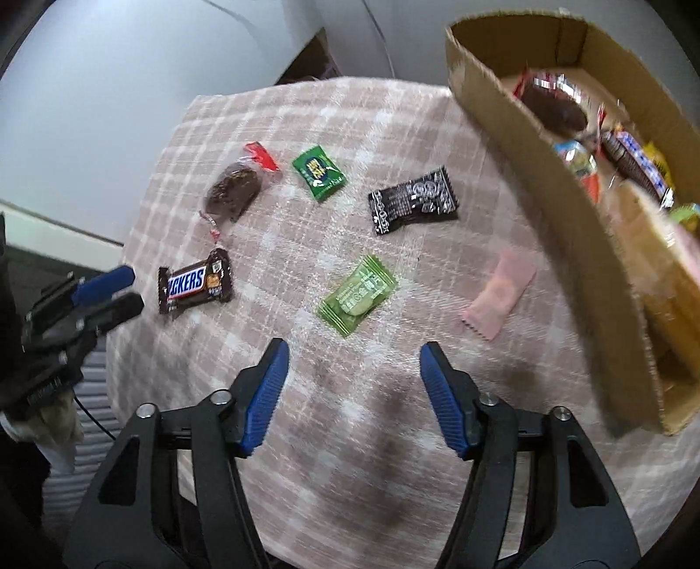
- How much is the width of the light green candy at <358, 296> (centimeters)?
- 2.4 centimeters
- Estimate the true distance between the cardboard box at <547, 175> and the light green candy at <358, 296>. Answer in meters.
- 0.118 meters
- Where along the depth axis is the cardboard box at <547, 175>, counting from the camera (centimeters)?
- 9.3 centimeters
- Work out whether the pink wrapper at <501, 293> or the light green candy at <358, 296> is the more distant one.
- The light green candy
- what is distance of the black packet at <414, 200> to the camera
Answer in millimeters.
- 143 millimeters
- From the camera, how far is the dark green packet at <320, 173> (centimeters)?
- 17.1 centimeters
